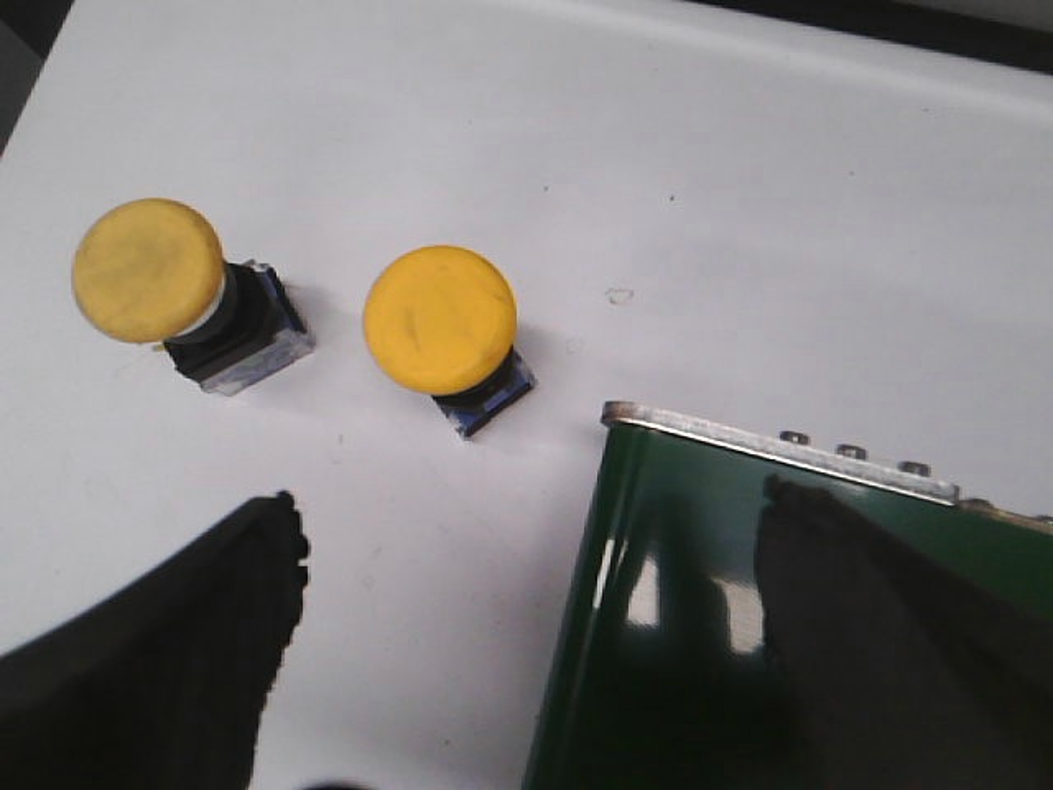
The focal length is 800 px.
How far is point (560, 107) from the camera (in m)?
0.294
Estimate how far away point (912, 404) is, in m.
0.262
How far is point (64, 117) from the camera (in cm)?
29.5
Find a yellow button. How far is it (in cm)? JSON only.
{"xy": [440, 305], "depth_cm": 19.3}
